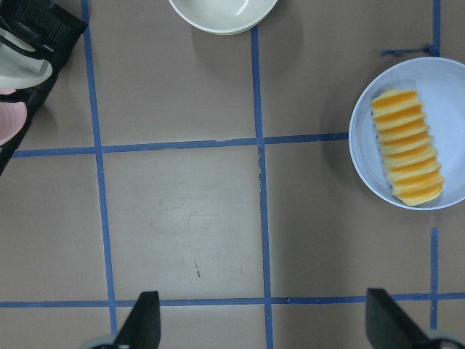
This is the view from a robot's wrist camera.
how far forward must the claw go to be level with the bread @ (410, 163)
27.6 cm

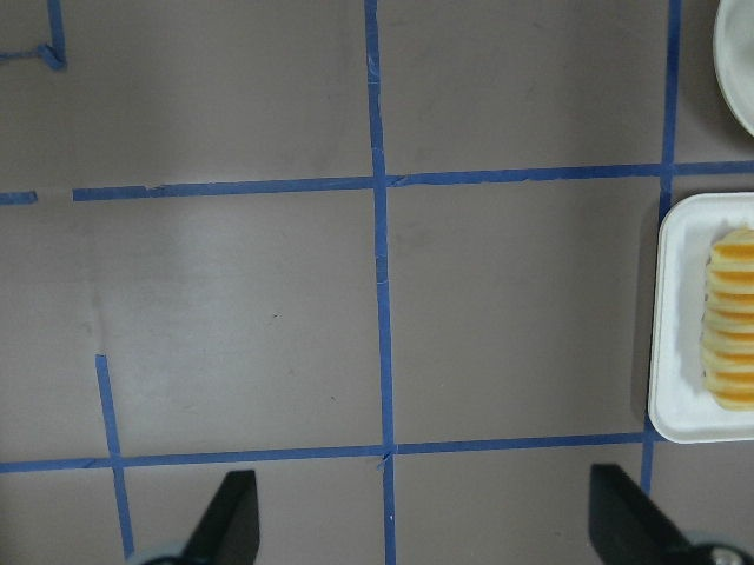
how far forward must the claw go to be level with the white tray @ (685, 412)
32.4 cm

